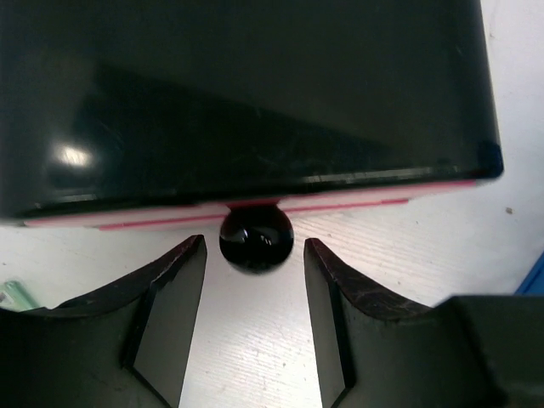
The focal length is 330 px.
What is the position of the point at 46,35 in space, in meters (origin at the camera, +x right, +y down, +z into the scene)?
(-0.071, -0.056, 0.107)

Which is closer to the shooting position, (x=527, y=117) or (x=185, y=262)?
(x=185, y=262)

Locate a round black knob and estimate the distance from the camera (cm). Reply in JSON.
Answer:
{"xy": [256, 230], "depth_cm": 13.2}

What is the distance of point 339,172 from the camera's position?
0.108 m

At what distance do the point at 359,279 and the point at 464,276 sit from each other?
24.4 cm

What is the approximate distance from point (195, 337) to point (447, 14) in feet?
0.888

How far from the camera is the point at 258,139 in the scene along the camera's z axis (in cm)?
10.7

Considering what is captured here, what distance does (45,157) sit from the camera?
4.18 inches

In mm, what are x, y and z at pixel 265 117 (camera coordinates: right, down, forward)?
(0, -29, 108)

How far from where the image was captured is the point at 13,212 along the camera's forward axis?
10.7cm

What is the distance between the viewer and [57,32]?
0.351 feet

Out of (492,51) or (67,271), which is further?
(492,51)

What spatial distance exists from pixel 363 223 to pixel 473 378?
0.264m

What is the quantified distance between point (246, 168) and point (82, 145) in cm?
5.3

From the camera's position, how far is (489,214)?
29.2 cm

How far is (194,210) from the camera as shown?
0.125 metres

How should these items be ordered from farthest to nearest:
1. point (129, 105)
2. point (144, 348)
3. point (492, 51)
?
1. point (492, 51)
2. point (129, 105)
3. point (144, 348)

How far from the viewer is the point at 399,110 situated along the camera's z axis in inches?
4.29
